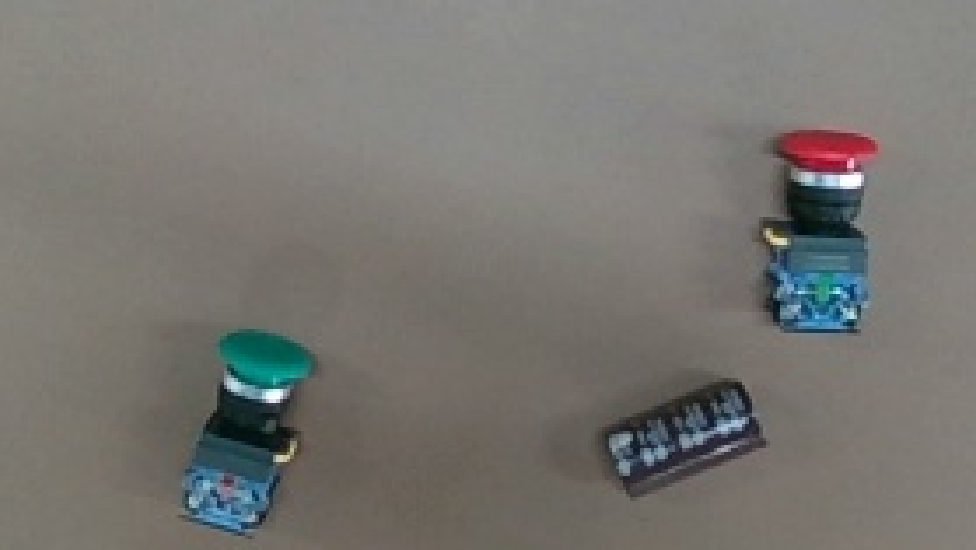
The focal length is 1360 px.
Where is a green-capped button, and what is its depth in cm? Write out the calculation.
Position in the image: (267, 359)
Edge pixels: (222, 359), (313, 359)
Span in the image = 313 − 222 = 91 px
Real span ≈ 3.7 cm
Depth = focal length × real span / span in the image = 1360 × 3.7 / 91 = 55.3 cm
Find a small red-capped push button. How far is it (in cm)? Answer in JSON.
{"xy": [809, 148], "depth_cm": 53.5}
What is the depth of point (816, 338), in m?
0.570
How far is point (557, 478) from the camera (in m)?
0.583
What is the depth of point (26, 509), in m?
0.590
